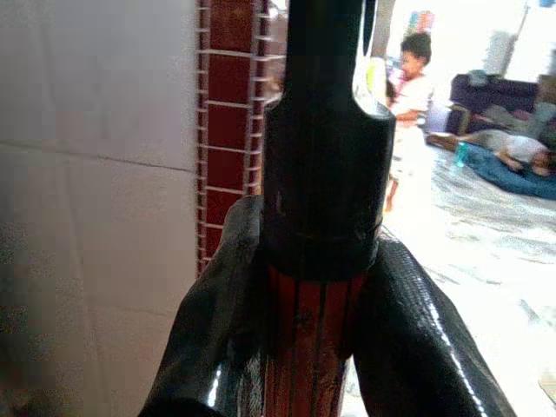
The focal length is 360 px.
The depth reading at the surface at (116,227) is 0.480 m.
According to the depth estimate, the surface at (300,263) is 0.062 m from the camera.
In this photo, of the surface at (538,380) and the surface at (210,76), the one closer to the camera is the surface at (210,76).
